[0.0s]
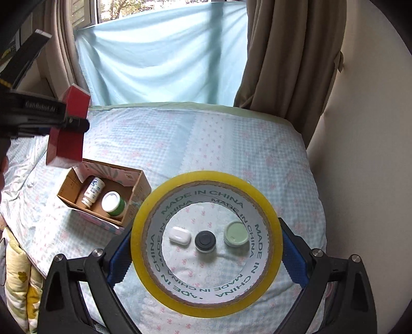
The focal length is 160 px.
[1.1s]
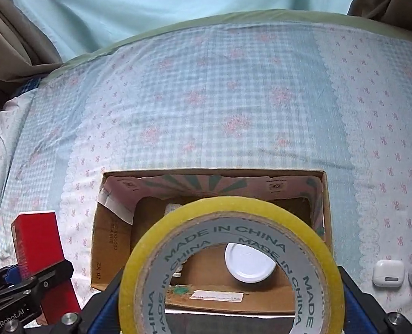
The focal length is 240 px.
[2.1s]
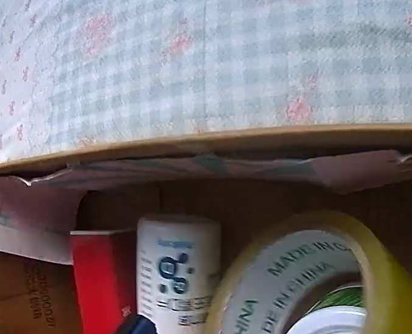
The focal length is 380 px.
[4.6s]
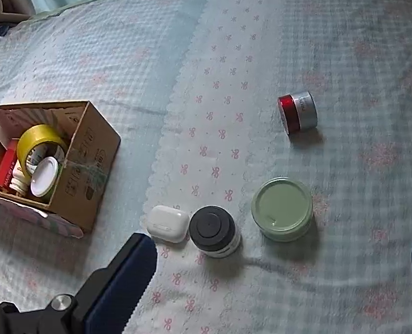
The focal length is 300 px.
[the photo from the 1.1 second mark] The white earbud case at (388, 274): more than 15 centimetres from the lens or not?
yes

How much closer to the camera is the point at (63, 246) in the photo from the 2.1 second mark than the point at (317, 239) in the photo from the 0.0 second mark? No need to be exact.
11 centimetres

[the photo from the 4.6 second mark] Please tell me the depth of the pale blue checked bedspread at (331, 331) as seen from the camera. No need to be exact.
~27 centimetres

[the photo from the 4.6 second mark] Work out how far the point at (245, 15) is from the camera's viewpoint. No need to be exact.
~55 centimetres

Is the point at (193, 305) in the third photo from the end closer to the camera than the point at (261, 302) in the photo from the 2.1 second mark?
no

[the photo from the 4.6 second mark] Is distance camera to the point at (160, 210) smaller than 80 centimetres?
yes

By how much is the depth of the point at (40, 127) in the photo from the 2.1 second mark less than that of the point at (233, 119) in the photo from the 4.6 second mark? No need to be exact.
11 centimetres

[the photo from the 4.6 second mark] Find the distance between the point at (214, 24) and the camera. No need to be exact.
~56 centimetres

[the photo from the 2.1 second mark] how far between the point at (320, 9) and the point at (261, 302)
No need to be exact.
~17 centimetres

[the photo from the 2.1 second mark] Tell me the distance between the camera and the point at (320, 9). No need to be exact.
~20 centimetres

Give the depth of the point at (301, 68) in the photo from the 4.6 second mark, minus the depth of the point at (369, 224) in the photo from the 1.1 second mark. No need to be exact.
15 centimetres

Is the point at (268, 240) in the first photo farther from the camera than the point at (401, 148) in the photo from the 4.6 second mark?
no

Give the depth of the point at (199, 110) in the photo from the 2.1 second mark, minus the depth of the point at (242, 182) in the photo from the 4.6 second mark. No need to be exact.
-15 centimetres

